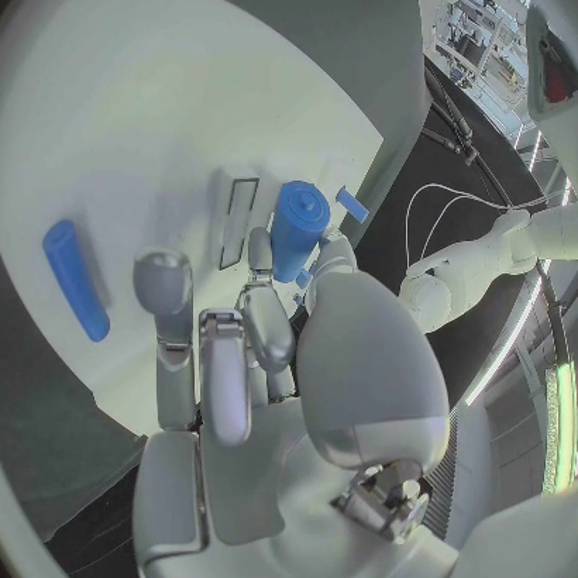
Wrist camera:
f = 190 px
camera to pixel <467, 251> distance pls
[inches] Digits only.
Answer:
10
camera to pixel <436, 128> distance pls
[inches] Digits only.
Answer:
18
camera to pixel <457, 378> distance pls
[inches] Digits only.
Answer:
30
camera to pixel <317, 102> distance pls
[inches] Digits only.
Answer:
4
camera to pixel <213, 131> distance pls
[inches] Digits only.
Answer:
3
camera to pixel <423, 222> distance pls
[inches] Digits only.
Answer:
23
